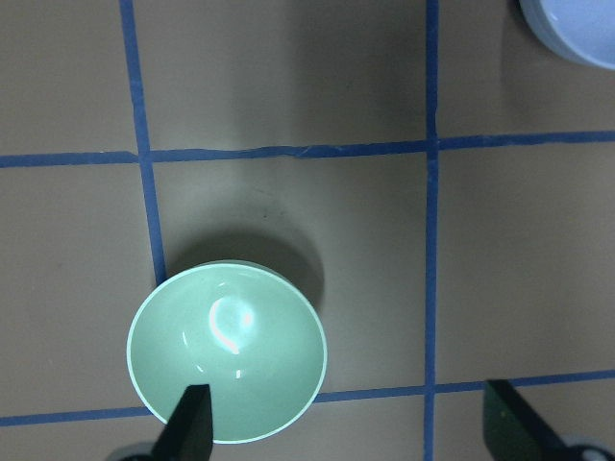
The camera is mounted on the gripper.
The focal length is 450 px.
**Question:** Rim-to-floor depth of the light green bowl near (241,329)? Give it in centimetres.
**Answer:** 6.2

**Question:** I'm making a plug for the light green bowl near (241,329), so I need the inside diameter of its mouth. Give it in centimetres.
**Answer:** 14.0

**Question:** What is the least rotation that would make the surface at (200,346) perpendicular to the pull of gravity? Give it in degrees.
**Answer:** 20

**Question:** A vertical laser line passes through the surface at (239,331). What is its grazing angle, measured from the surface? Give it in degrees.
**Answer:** 85

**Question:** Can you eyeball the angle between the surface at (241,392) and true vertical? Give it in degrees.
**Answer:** 36

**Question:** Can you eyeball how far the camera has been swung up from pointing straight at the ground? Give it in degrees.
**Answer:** 13

